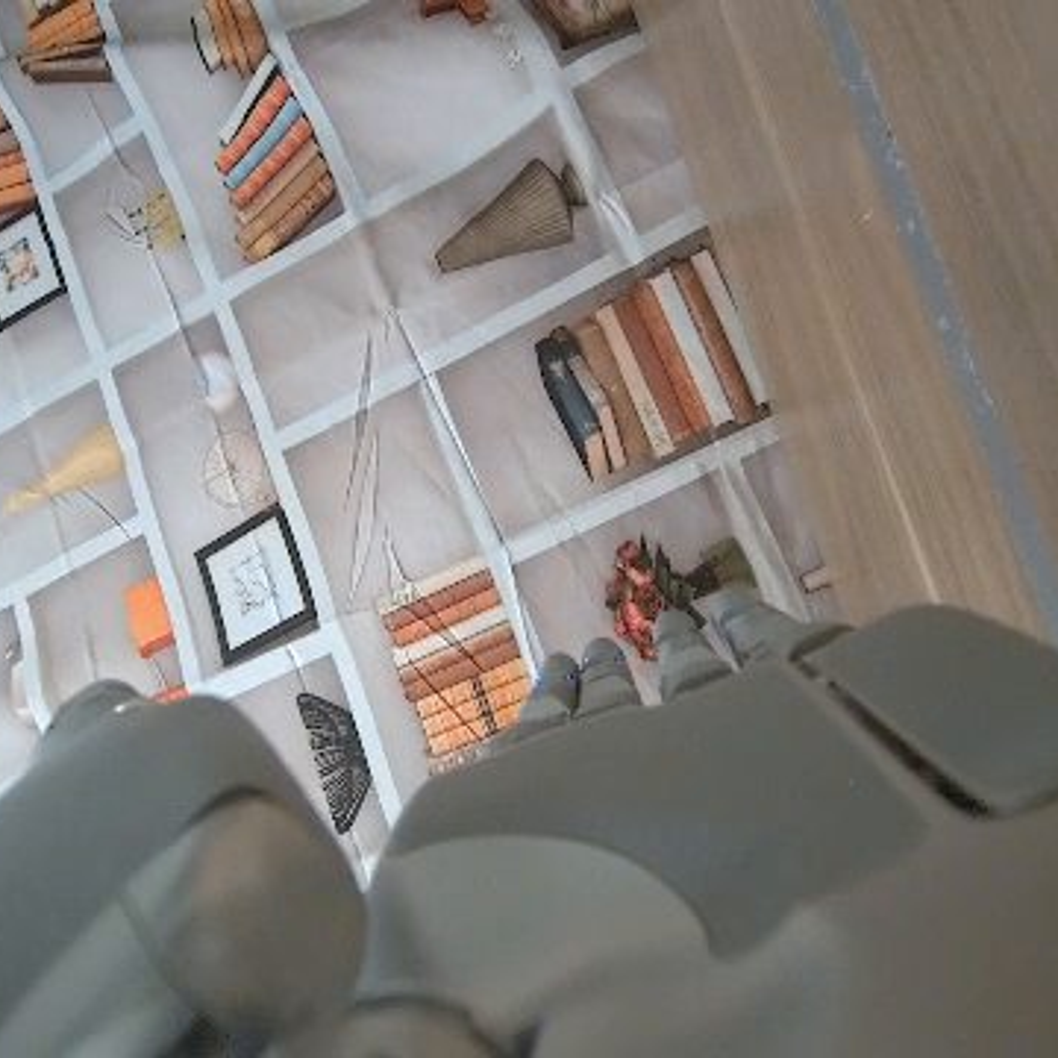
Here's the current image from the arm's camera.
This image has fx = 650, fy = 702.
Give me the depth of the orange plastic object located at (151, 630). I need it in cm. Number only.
62.0
